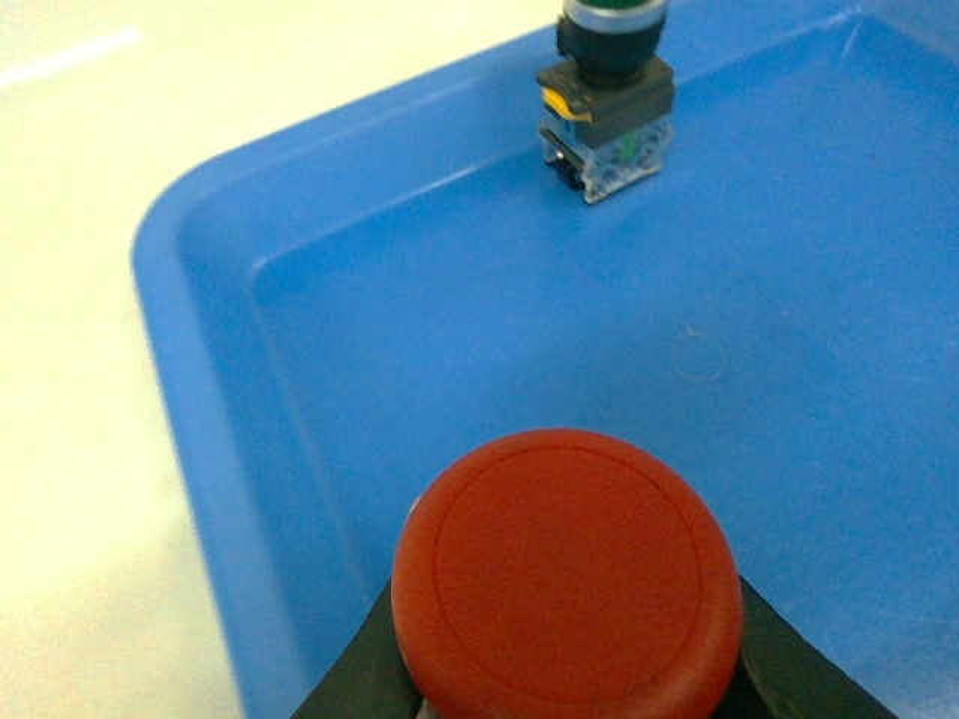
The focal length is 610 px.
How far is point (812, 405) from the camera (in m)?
0.17
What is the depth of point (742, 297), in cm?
18.9
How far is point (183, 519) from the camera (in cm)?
16.7
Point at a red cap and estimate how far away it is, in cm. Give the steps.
Position in the image: (568, 575)
Edge pixels: (393, 573), (737, 573)
Size in pixels = 737 - 393 = 344 px
Real size: about 4.0 cm
Distance = focal length * real size / size in pixels = 610 * 4.0 / 344 = 7.1 cm
